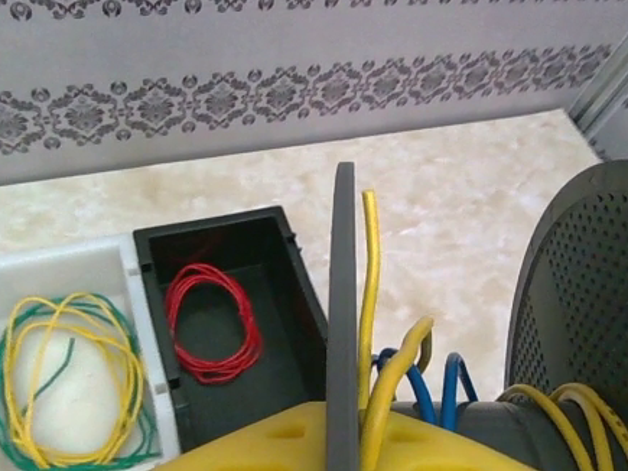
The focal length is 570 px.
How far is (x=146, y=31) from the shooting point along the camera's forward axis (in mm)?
446

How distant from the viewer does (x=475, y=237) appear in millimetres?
600

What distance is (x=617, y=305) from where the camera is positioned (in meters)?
0.136

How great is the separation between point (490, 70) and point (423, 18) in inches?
5.62

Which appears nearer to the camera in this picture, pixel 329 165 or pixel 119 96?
pixel 119 96

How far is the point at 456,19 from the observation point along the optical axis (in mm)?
553

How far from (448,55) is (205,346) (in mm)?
384

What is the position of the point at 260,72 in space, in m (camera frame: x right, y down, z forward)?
(-0.049, -0.150, 0.524)

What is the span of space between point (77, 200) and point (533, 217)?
478mm

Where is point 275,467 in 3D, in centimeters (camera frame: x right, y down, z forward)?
(-0.5, 3.0, 7.3)

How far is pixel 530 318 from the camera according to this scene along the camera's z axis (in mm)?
186

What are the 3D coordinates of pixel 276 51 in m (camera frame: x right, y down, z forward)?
(-0.033, -0.165, 0.508)

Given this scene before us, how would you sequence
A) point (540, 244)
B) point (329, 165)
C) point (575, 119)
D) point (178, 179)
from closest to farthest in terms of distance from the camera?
1. point (540, 244)
2. point (178, 179)
3. point (329, 165)
4. point (575, 119)

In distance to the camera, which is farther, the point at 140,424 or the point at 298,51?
the point at 298,51

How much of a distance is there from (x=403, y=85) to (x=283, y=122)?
13.7 centimetres

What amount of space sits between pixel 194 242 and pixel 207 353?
0.092m

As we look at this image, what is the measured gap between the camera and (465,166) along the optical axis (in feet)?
2.153

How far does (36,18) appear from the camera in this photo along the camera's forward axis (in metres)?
0.406

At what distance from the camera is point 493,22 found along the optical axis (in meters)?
0.575

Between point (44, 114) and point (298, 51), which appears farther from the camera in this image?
point (298, 51)

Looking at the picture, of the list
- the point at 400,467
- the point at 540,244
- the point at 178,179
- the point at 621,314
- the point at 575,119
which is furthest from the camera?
the point at 575,119

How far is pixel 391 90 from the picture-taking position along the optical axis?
0.608 meters
